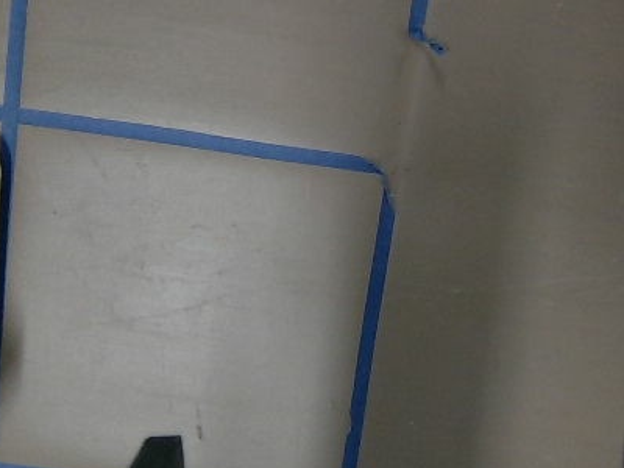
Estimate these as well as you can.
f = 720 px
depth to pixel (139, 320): 19.0in
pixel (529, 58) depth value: 17.2in
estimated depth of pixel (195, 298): 18.8in
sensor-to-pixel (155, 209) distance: 18.3in
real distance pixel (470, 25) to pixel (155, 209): 9.0in
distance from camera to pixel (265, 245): 18.4in
